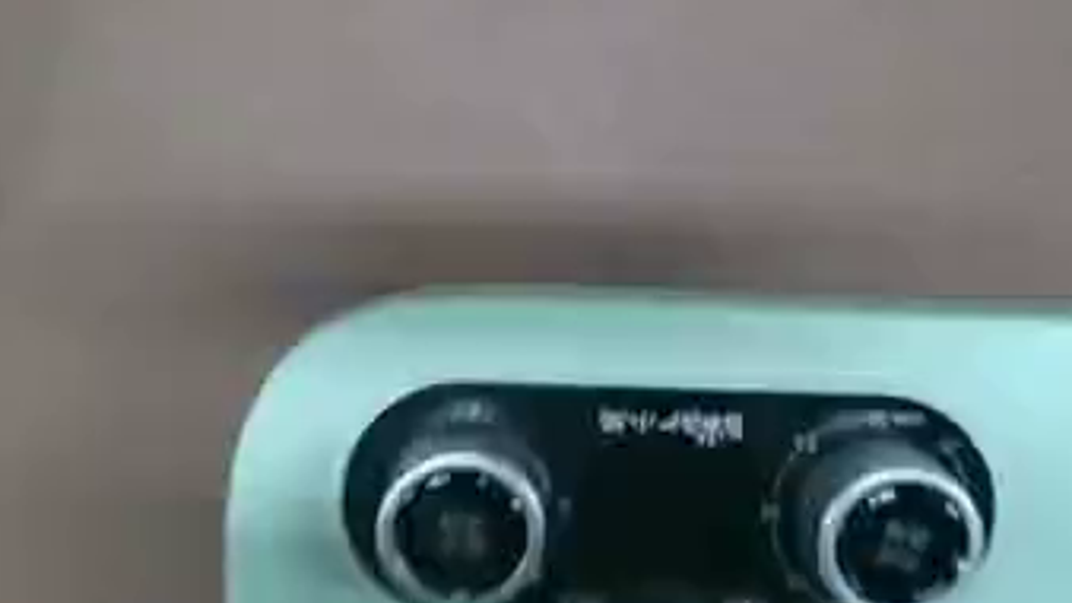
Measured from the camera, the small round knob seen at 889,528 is 23 centimetres away.
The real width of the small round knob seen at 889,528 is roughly 3 centimetres.
